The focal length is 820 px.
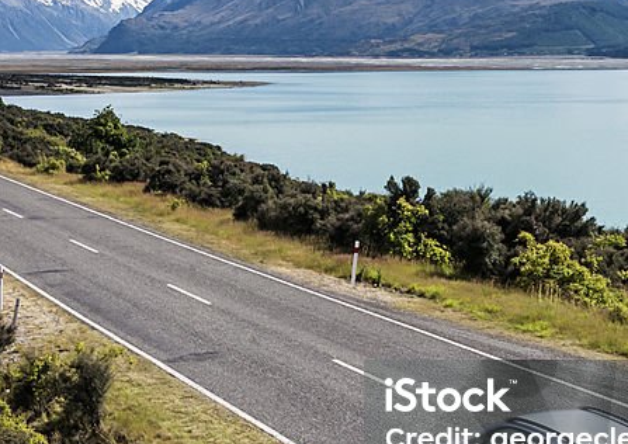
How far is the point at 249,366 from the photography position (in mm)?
17095

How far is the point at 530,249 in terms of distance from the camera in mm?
25124

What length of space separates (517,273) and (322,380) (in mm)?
10484

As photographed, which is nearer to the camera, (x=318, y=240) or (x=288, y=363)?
(x=288, y=363)

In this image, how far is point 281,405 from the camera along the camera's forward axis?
15147 millimetres

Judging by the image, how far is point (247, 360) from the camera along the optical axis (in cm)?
1742

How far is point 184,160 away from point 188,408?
30782mm

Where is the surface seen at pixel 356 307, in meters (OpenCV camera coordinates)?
(1.06, 2.26, 21.92)

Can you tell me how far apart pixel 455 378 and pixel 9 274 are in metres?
13.3

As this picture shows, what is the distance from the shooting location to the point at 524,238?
26488mm

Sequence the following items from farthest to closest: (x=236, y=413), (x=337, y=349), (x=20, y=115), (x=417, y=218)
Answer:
(x=20, y=115)
(x=417, y=218)
(x=337, y=349)
(x=236, y=413)

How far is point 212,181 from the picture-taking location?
38.9 meters

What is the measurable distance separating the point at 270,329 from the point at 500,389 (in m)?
5.58

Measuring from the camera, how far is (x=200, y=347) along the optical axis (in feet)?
59.5

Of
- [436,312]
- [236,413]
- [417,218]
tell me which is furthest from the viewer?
[417,218]

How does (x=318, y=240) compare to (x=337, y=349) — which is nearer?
(x=337, y=349)

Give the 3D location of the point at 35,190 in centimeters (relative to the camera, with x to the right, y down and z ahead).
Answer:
(-1322, -149, 3798)

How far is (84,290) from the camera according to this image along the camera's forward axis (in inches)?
869

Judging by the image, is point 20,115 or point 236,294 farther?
point 20,115

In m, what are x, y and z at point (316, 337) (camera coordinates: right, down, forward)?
(0.03, 2.67, 18.96)

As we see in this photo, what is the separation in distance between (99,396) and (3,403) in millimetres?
1924

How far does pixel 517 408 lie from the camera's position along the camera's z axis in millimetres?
15631

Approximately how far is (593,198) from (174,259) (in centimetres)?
3856
